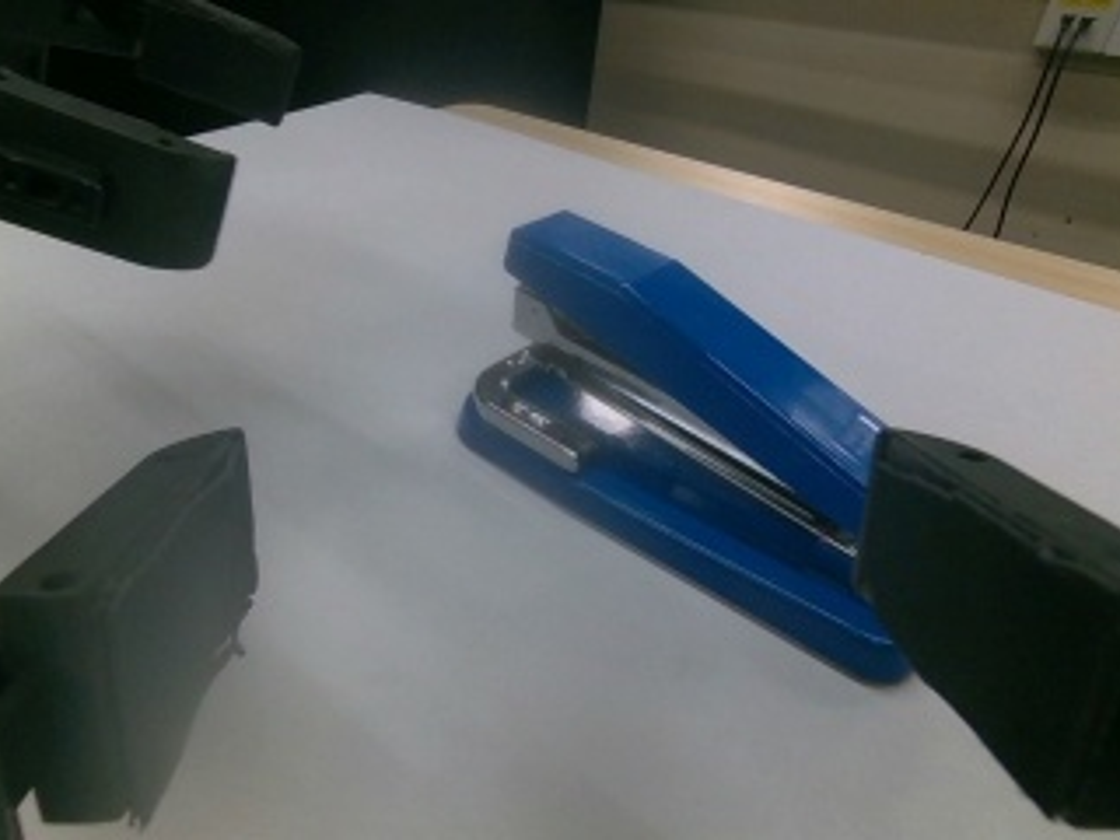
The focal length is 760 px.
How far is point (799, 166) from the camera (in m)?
1.388
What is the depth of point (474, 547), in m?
0.193
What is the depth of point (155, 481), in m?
0.082
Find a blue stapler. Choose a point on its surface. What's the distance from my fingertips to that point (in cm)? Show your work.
Where the fingertips would meet: pixel (545, 463), depth ≈ 11.2 cm
Blue stapler: pixel (659, 414), depth ≈ 19.4 cm
Forward = object depth − fingertip depth = 19.4 − 11.2 = 8.2 cm
Right of the fingertips ≈ 3.6 cm
Down from the fingertips ≈ -0.8 cm
Distance = √(forward² + right² + down²) = √(8.2² + 3.6² + (-0.8)²) = 9.0 cm
